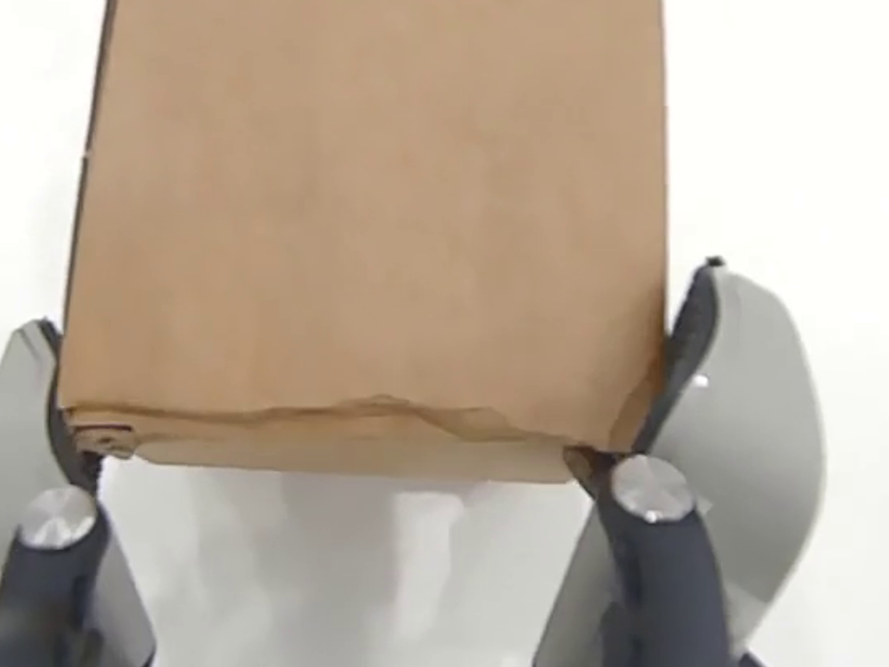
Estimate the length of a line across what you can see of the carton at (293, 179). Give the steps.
Physical size ≈ 7.4 cm
Edge pixels: (83, 165), (666, 205)
Apparent size = sqrt((666 - 83)^2 + (205 - 165)^2) = 584 px
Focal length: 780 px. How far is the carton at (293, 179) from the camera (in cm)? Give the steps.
Depth = focal length * physical size / apparent size = 780 * 7.4 / 584 = 9.9 cm
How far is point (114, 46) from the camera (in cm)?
10.2
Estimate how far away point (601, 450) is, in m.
0.091
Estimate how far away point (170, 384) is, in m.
0.093
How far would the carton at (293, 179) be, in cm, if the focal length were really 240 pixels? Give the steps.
Depth = focal length * physical size / apparent size = 240 * 7.4 / 584 = 3.0 cm
